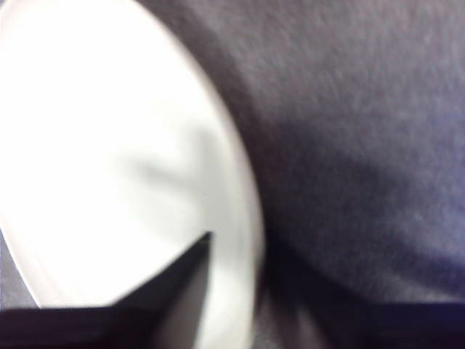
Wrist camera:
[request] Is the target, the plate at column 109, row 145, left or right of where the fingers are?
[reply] left
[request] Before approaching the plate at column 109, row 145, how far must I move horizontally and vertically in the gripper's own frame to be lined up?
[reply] left by 6.4 centimeters, then up by 2.8 centimeters
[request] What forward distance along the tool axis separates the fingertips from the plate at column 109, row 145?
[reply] approx. 4.6 centimeters
